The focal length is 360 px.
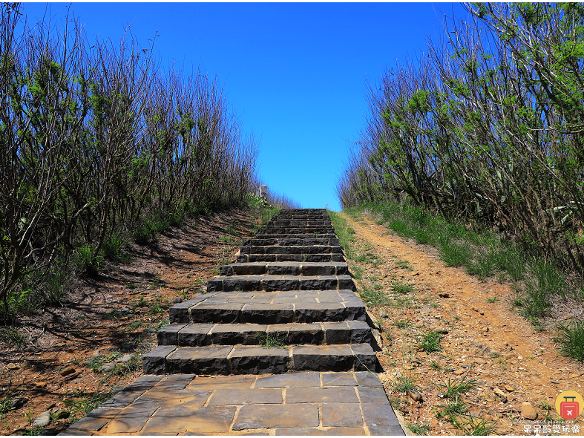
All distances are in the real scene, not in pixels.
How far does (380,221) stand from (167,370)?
827 centimetres

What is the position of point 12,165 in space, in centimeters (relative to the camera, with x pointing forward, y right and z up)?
(417, -322, 61)

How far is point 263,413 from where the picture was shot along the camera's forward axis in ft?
8.67

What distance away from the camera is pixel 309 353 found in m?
3.51

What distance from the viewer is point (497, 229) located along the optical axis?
6460 millimetres

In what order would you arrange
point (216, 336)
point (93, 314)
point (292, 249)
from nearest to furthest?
point (216, 336)
point (93, 314)
point (292, 249)

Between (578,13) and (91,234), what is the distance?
7.83m

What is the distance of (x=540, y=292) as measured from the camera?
4.25 metres

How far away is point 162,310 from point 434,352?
11.4ft

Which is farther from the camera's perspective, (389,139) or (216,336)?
(389,139)

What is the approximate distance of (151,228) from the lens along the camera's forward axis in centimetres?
815

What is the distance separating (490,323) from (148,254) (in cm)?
607

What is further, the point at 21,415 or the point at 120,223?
the point at 120,223

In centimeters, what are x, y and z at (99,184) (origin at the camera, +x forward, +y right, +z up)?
(658, -351, 63)

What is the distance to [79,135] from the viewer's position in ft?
19.3

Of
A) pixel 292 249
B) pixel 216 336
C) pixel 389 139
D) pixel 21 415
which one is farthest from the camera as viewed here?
pixel 389 139

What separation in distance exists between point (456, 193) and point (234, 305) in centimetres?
596

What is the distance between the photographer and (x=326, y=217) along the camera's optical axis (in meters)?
11.6

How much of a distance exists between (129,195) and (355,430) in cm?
680

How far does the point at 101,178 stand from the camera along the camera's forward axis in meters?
6.40

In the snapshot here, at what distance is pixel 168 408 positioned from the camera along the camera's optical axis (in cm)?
274

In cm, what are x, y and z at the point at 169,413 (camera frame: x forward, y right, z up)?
(266, -90, -144)
